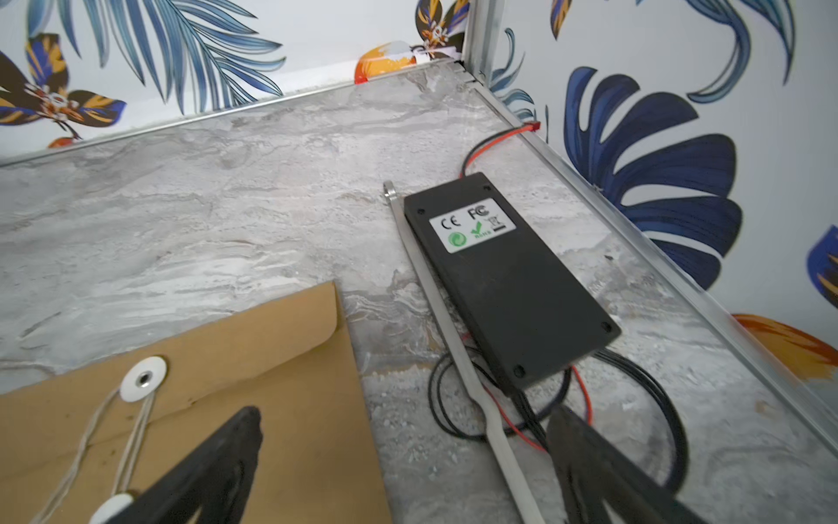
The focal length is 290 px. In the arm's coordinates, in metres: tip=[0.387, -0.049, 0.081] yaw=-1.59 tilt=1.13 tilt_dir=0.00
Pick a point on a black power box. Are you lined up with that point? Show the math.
Black power box: pixel (507, 276)
Where the gripper would land if lowered vertically: (411, 454)
Gap right in the image ≈ 0.060 m
Gap up in the image ≈ 0.087 m
Image right, in the arm's axes = (cos(yaw), sin(yaw)) = (cos(-1.59), sin(-1.59)) = (-0.019, -1.000)
Image up, in the arm's axes = (-sin(yaw), cos(yaw)) = (1.000, -0.019)
Move = gap right · image right + gap up · image up = 0.060 · (-0.019, -1.000) + 0.087 · (1.000, -0.019) = (0.086, -0.062) m
Goal = tip + move = (0.387, -0.049) + (0.086, -0.062) = (0.473, -0.111) m
Length of the move = √(0.086² + (-0.062)²) = 0.106 m
Lined up (within 0.02 m)? 0.106 ≥ 0.02, so no
